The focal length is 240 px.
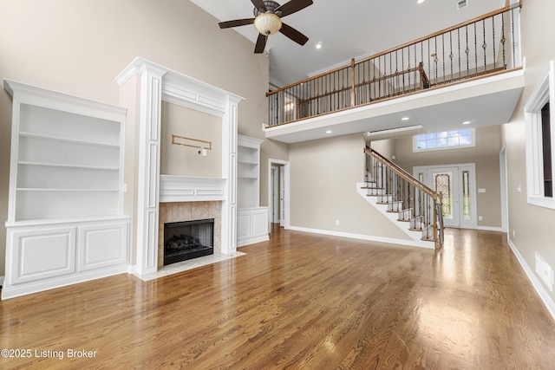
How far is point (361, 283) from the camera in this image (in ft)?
10.1

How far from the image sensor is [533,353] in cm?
174

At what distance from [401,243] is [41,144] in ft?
21.5

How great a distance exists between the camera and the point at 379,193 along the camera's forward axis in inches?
241

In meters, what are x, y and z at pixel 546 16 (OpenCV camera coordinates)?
(2.69, -1.68, 2.39)

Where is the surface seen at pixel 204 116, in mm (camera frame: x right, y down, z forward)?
(-1311, -1226, 4273)

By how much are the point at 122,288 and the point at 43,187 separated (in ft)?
5.82

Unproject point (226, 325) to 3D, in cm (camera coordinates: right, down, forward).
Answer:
(-45, 124, 210)

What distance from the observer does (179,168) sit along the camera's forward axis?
397 centimetres

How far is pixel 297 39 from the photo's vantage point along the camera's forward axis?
12.8ft

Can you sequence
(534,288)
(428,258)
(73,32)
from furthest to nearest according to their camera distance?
(428,258) → (73,32) → (534,288)

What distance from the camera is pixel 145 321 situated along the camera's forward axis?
7.15ft

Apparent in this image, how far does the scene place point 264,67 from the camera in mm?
6699

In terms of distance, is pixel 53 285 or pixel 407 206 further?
pixel 407 206

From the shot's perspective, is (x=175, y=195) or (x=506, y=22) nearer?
(x=175, y=195)

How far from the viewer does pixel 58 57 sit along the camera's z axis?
3.37 metres

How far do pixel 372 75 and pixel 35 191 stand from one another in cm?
900

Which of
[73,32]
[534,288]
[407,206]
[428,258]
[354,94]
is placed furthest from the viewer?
[407,206]

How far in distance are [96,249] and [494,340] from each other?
4.36m

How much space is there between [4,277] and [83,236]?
30.5 inches

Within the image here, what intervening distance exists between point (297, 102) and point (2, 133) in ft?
19.8

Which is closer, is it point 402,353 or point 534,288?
point 402,353

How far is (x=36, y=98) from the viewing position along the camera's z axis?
2982 millimetres
